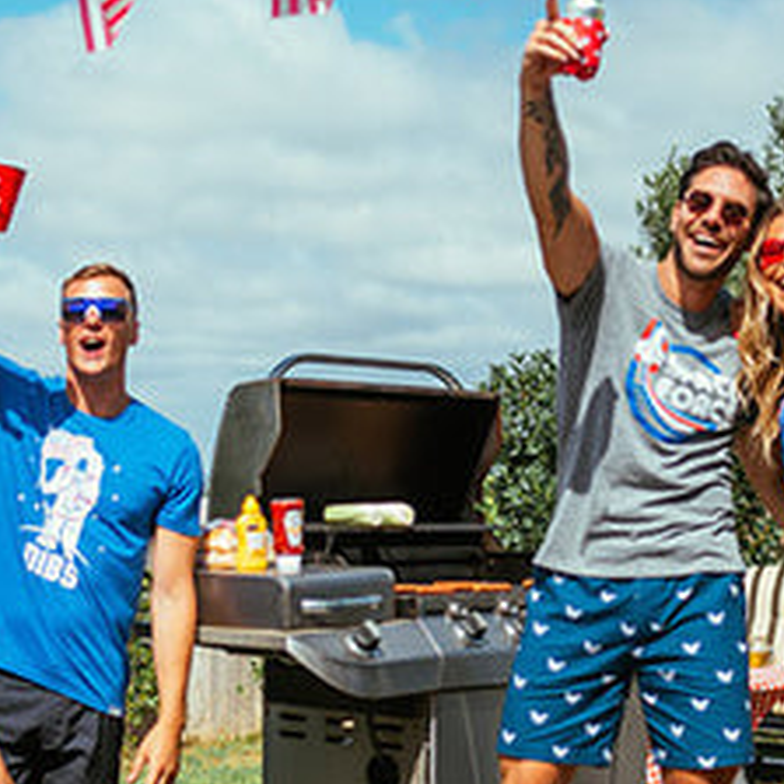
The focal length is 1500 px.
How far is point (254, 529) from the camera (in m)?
3.84
